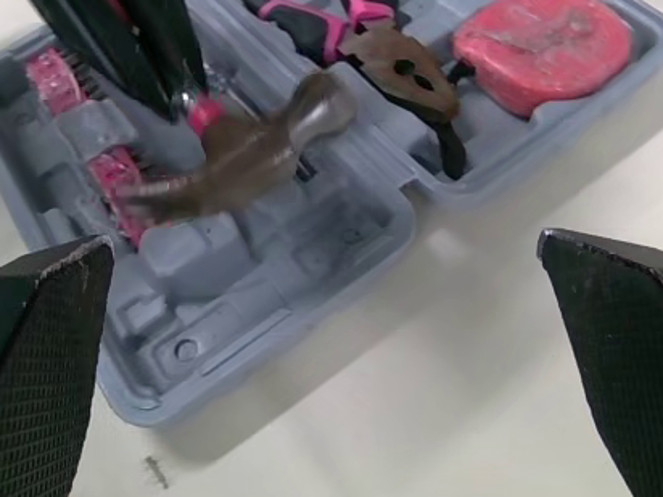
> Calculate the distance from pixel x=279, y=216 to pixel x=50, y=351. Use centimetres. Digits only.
16.1
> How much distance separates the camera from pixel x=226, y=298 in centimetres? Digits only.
21.9
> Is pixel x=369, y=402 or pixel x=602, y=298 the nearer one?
pixel x=602, y=298
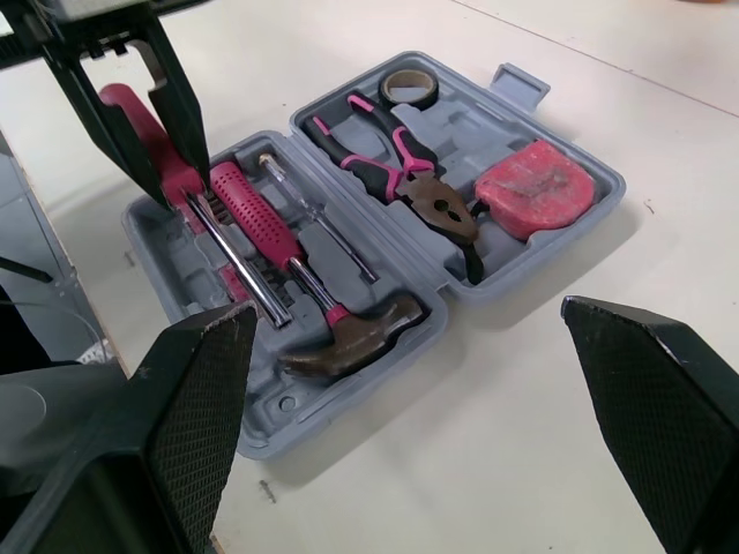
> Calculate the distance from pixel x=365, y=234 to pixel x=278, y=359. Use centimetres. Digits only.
8.6
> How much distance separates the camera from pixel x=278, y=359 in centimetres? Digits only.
22.7
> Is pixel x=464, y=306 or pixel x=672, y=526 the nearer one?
pixel x=672, y=526
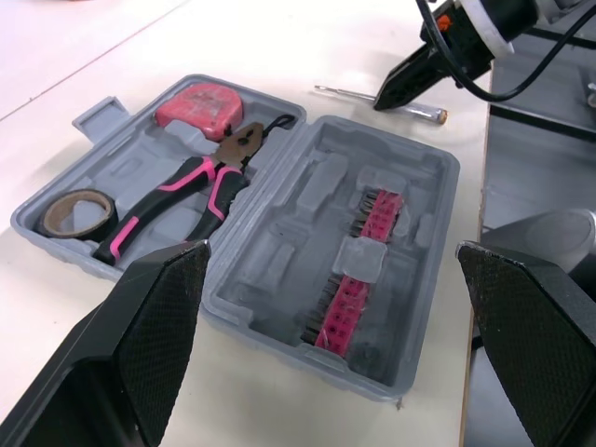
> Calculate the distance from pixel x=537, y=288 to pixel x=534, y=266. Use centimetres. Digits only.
0.7
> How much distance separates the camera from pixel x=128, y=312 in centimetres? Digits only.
6.2
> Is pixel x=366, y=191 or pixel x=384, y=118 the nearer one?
pixel x=366, y=191
